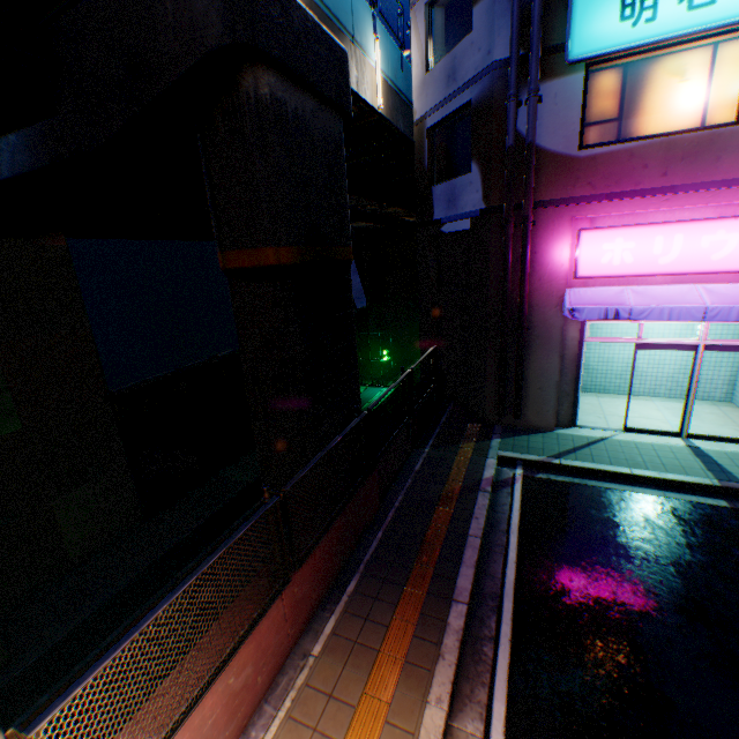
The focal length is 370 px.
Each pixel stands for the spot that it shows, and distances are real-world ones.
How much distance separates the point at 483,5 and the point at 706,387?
11899 mm

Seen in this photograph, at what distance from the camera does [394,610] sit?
17.2 ft

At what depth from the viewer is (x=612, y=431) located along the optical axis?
980cm

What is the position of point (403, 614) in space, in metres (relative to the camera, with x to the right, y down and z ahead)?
(0.47, 3.42, 5.15)

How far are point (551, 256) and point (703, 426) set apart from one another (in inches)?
242

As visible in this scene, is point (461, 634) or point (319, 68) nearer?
point (461, 634)

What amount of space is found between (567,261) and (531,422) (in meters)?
4.26

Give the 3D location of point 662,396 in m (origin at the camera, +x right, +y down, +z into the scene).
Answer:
(9.25, 0.86, 11.67)

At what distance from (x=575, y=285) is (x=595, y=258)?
0.75 m

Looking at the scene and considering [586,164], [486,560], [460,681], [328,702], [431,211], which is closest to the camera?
[328,702]

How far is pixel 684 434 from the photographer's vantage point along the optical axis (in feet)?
30.0

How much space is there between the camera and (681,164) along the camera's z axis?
7.50 m

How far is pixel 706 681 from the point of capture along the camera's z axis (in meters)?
4.32

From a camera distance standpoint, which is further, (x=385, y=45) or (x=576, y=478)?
(x=385, y=45)

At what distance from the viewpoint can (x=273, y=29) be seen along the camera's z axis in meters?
5.97

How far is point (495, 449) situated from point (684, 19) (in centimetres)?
924

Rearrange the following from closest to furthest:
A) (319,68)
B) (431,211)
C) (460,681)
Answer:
(460,681)
(319,68)
(431,211)

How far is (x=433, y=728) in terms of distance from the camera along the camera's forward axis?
3.90 m

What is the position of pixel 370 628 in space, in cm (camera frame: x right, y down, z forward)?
(1, 350, 499)

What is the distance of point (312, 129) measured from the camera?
7.28 m

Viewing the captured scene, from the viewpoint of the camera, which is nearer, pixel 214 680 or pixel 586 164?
pixel 214 680

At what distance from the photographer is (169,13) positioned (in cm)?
548

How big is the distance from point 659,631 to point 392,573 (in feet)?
11.9
